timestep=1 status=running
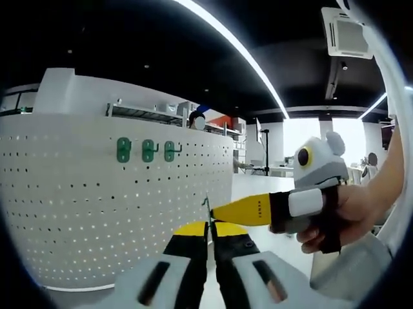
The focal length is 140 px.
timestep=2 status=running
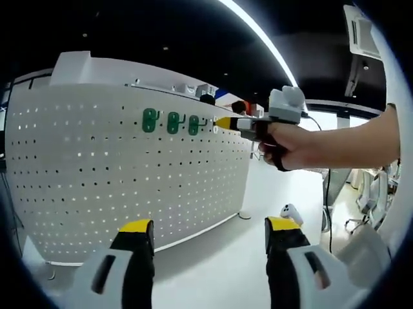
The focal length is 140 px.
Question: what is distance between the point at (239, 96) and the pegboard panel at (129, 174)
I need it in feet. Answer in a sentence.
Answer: The straight-line distance between the point at (239, 96) and the pegboard panel at (129, 174) is 15.0 feet.

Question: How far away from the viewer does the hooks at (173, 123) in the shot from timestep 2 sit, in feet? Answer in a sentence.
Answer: The hooks at (173, 123) in the shot from timestep 2 has a depth from the camera of 0.8 feet.

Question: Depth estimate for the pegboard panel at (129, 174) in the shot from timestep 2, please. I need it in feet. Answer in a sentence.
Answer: The camera sees the pegboard panel at (129, 174) in the shot from timestep 2 at a depth of 0.7 feet.

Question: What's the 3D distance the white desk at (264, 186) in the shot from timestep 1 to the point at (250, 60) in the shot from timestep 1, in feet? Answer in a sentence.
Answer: From the white desk at (264, 186) in the shot from timestep 1 to the point at (250, 60) in the shot from timestep 1 it is 6.6 feet.

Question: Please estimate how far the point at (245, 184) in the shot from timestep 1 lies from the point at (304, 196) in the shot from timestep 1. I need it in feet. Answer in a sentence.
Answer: As the crow flies, the point at (245, 184) in the shot from timestep 1 to the point at (304, 196) in the shot from timestep 1 is 4.3 feet.

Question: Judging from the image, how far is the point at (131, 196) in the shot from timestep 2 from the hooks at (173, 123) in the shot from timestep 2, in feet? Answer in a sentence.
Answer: The point at (131, 196) in the shot from timestep 2 and the hooks at (173, 123) in the shot from timestep 2 sit about 0.5 feet from each other.

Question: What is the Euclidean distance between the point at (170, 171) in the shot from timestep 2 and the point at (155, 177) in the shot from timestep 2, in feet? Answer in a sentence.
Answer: In the real scene, the point at (170, 171) in the shot from timestep 2 and the point at (155, 177) in the shot from timestep 2 are separated by 0.1 feet, point to point.

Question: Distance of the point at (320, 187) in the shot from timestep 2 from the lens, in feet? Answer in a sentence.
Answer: As far as I can tell, the point at (320, 187) in the shot from timestep 2 is 2.7 feet from the camera.

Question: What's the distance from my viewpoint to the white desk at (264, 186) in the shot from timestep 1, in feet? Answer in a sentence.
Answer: The distance from the camera to the white desk at (264, 186) in the shot from timestep 1 is 4.1 feet.

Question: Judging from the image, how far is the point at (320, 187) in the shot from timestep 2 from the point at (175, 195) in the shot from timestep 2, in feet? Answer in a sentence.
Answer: Measured point to point, the point at (320, 187) in the shot from timestep 2 and the point at (175, 195) in the shot from timestep 2 are 3.8 feet apart.

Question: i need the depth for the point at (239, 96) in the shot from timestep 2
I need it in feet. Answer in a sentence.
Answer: The camera sees the point at (239, 96) in the shot from timestep 2 at a depth of 13.5 feet.

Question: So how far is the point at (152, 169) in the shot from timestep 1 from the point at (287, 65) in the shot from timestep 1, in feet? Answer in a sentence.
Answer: The point at (152, 169) in the shot from timestep 1 and the point at (287, 65) in the shot from timestep 1 sit about 10.8 feet from each other.

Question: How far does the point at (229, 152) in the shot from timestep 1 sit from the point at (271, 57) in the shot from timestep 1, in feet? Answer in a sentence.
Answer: The distance separating the point at (271, 57) in the shot from timestep 1 and the point at (229, 152) in the shot from timestep 1 is roughly 9.1 feet.

